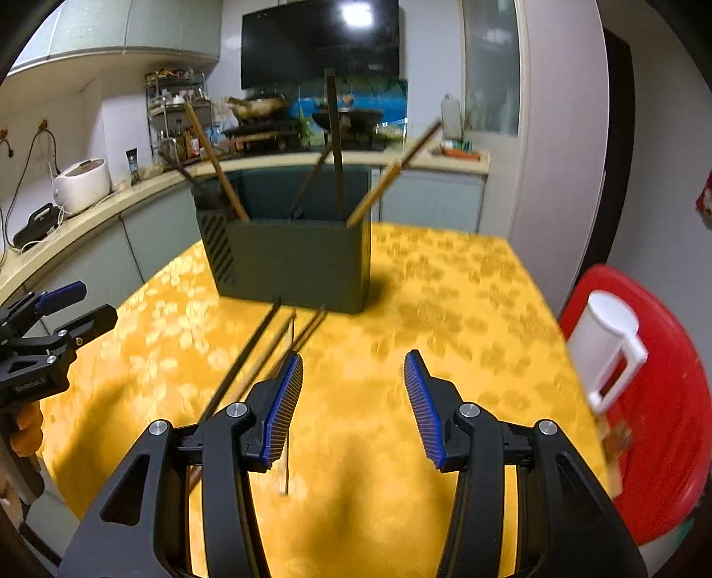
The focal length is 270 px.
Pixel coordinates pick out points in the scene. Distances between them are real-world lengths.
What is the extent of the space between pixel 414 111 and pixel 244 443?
1554 mm

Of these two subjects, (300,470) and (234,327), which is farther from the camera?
(234,327)

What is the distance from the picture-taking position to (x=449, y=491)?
0.153 metres

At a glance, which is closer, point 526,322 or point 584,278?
point 526,322

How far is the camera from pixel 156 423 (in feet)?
0.206

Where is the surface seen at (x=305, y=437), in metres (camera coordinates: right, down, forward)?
(-0.039, 0.118, 0.199)

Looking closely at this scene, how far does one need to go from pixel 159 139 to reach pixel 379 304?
1.488 m

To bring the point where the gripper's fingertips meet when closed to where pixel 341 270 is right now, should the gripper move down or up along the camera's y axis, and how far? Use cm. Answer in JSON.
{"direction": "up", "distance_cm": 6.0}

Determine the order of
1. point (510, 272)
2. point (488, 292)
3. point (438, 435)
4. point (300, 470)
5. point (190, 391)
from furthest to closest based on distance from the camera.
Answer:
point (510, 272), point (488, 292), point (190, 391), point (300, 470), point (438, 435)

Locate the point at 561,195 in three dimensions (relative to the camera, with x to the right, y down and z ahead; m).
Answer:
(0.599, -0.279, 0.584)

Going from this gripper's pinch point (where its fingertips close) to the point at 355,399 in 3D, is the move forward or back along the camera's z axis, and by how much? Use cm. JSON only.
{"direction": "forward", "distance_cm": 10.2}

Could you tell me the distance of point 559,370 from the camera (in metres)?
0.235

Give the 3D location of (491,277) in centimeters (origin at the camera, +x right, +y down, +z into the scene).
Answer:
(21.8, -2.3, 39.5)

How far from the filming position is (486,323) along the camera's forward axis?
308 mm

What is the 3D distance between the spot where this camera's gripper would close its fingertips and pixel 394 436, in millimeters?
111

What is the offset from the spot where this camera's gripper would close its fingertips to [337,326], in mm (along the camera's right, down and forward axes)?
(-19, 2, 183)

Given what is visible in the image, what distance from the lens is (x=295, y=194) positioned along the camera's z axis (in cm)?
29.7

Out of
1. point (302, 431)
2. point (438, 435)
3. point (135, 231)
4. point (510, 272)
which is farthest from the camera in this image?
point (135, 231)

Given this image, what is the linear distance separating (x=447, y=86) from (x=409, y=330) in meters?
1.437

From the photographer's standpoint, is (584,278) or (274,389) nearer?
(274,389)

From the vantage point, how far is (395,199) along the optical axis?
96.3 cm

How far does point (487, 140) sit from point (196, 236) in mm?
1293

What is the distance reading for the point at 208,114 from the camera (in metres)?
1.259

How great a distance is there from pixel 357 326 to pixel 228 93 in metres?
1.726

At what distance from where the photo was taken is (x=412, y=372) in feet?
0.357

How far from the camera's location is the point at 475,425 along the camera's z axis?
0.069 m
